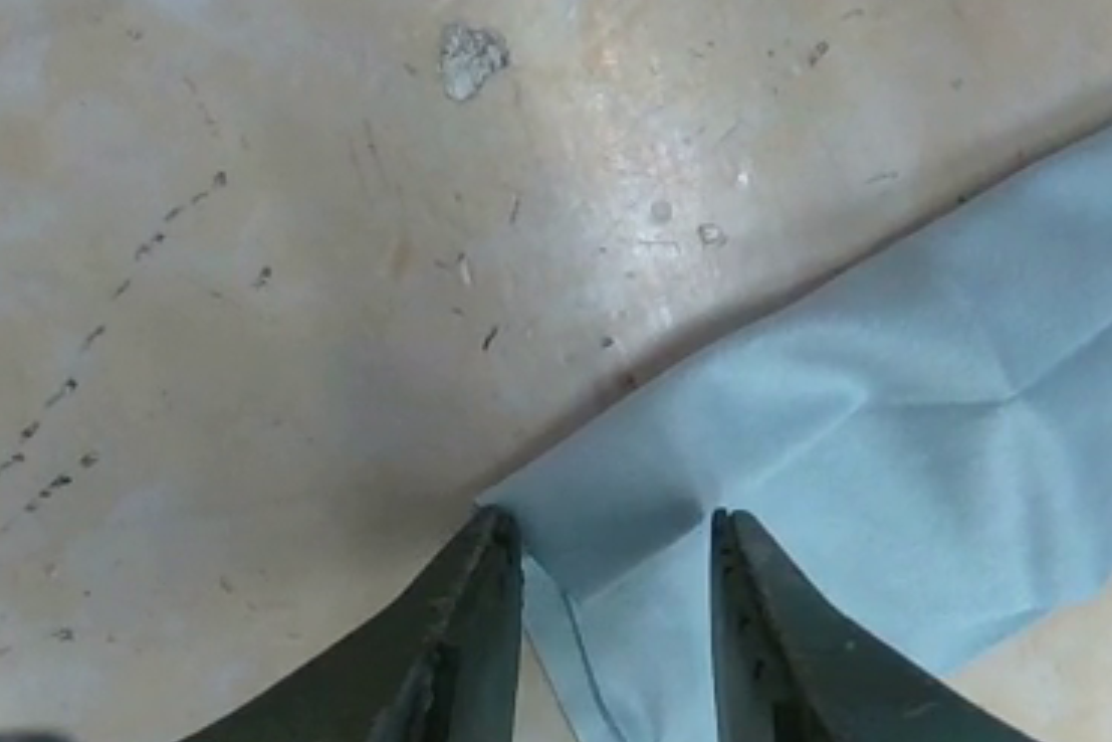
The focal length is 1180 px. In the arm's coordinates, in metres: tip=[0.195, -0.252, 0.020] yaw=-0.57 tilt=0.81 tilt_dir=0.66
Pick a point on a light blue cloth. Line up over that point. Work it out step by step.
Light blue cloth: at (1053, 375)
Spot straight below the gripper: (602, 532)
Gap right in the picture ≈ 0.066 m
Gap up in the picture ≈ 0.019 m
Picture right, in the arm's axes = (cos(yaw), sin(yaw)) = (cos(-0.57), sin(-0.57)) = (0.842, -0.540)
Picture up, in the arm's axes = (-sin(yaw), cos(yaw)) = (0.540, 0.842)
Move = gap right × picture right + gap up × picture up = 0.066 × (0.842, -0.540) + 0.019 × (0.540, 0.842) = (0.066, -0.020) m
Goal = tip + move = (0.195, -0.252) + (0.066, -0.020) = (0.261, -0.272) m
Distance to move = √(0.066² + (-0.020)²) = 0.069 m
Lined up before the move (within 0.02 m)? 0.069 ≥ 0.02, so no
